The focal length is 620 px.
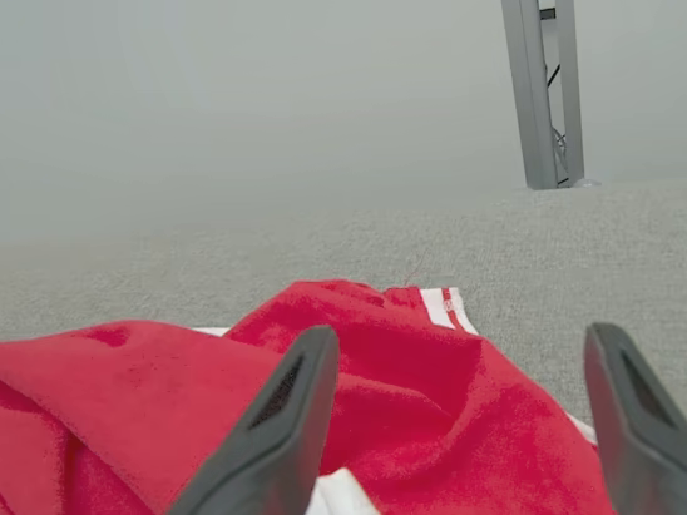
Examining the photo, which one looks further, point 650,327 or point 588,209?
point 588,209

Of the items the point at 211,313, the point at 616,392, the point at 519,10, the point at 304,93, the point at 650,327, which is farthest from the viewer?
the point at 304,93

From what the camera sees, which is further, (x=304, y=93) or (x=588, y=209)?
(x=304, y=93)

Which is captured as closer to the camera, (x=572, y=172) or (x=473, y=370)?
(x=473, y=370)

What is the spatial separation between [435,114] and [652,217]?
392 mm

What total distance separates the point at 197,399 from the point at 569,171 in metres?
0.58

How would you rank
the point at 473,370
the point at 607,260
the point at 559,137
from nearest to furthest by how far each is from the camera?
1. the point at 473,370
2. the point at 607,260
3. the point at 559,137

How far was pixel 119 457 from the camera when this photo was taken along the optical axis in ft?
0.54

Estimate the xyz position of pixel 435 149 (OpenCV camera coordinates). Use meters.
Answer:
(0.104, -0.122, 0.700)

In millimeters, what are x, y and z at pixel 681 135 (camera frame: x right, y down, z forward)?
(348, -128, 601)

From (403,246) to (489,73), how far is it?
0.36 metres

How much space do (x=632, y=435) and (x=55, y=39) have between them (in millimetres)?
856

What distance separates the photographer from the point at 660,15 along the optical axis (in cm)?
55.4

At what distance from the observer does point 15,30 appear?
812 millimetres

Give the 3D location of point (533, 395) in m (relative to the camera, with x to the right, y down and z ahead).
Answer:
(0.055, 0.041, 0.174)

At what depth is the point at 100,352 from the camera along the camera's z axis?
0.664ft

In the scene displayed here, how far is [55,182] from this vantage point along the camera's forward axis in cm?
91.6

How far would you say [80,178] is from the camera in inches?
35.41

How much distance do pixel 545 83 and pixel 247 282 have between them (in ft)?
1.39

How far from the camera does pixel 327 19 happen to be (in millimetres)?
669

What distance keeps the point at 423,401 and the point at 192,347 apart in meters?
0.07

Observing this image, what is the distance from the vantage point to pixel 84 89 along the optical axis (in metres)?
0.82

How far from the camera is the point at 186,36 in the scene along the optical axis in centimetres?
73.6
